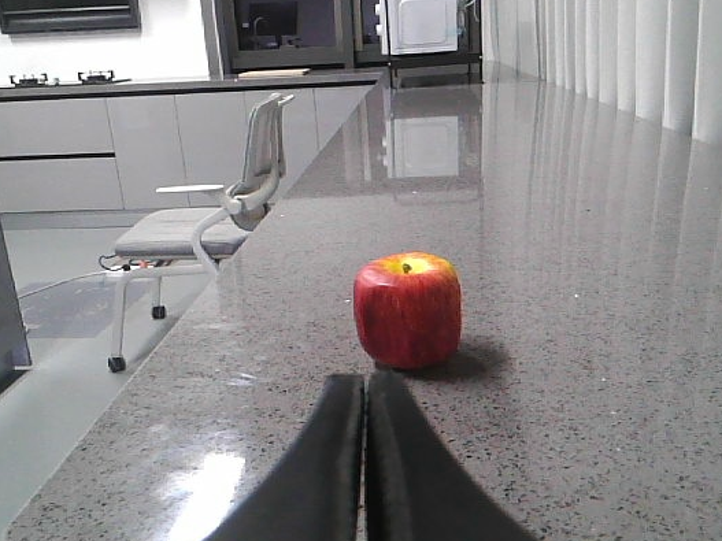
Find an apple. Give the pixel, then the depth in metres.
column 408, row 308, 0.40 m
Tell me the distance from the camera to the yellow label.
No yellow label in view, so I can't say.
